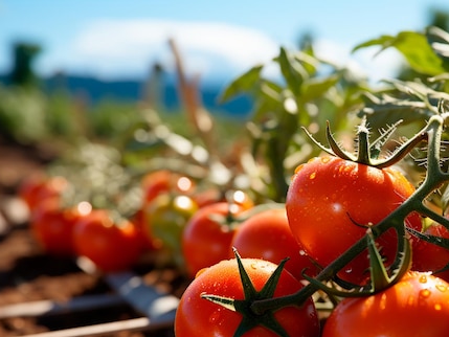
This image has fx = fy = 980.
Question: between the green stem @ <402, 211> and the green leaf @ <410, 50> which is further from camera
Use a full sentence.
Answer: In terms of distance to the camera, between the green stem @ <402, 211> and the green leaf @ <410, 50> the larger belongs to the green leaf.

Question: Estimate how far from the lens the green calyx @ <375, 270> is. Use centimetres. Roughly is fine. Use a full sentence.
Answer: The green calyx @ <375, 270> appears at a camera distance of 43 cm.

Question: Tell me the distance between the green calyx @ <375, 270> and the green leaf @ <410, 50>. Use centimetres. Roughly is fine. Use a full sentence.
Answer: The Euclidean distance from the green calyx @ <375, 270> to the green leaf @ <410, 50> measures 23 cm.

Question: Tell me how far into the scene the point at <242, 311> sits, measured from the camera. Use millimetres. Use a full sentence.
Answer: The z-distance from the camera to the point at <242, 311> is 451 mm.

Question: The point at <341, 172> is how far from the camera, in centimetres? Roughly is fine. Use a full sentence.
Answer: Measured from the camera, the point at <341, 172> is 47 cm away.

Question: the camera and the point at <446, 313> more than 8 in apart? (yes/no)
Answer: Yes.

